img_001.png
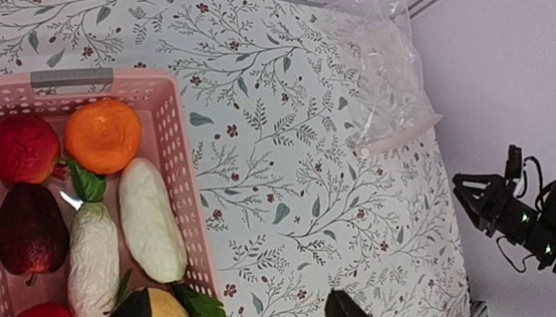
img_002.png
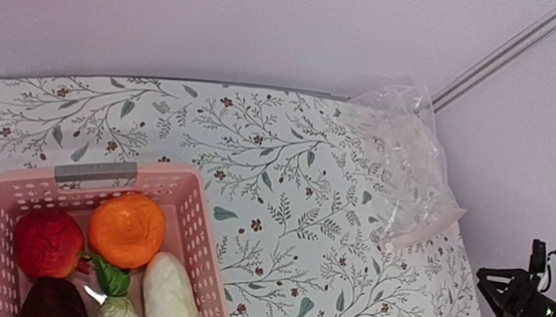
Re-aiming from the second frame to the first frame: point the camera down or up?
down
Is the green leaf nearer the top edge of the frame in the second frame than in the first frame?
no
